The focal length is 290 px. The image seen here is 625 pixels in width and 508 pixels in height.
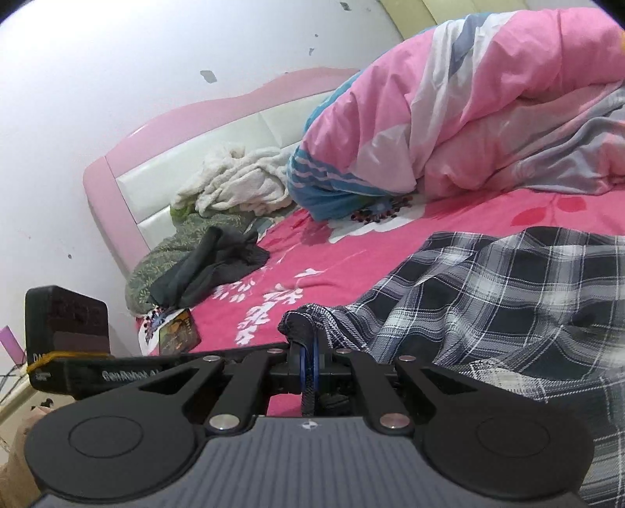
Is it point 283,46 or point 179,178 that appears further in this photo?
point 283,46

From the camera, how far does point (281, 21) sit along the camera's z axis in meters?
1.177

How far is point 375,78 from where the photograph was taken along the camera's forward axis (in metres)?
0.369

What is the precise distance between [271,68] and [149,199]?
86.9 centimetres

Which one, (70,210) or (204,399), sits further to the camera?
(70,210)

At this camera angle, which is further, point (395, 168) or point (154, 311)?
point (154, 311)

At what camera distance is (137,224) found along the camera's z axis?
881 millimetres

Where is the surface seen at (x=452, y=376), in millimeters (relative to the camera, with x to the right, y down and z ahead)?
(43, 32, 75)

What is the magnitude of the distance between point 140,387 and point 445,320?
19.5cm

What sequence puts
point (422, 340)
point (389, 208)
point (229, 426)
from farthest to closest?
point (389, 208) > point (422, 340) > point (229, 426)

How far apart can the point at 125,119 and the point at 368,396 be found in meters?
1.246

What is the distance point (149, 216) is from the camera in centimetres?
89.4

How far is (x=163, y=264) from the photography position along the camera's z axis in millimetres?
738

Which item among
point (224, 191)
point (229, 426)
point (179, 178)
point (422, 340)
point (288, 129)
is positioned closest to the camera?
point (229, 426)

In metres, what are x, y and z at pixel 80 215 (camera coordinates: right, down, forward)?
(-0.844, -0.191, 0.825)

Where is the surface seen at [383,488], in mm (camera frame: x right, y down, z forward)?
(13, 37, 38)

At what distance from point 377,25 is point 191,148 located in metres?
1.724

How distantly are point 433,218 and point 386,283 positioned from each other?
0.202 meters

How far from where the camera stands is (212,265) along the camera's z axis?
55.8cm

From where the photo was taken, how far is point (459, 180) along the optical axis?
38.3 centimetres

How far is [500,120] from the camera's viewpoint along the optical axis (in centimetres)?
30.1

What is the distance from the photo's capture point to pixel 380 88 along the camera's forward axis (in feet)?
1.218

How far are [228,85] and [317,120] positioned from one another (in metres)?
0.926
